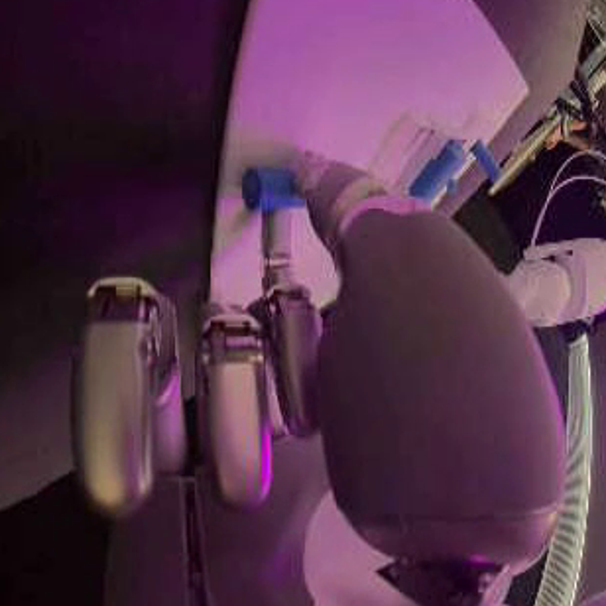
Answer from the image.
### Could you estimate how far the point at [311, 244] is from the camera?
19.9 centimeters

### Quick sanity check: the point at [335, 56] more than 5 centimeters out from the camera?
yes

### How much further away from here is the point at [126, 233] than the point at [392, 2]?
2.5 centimeters

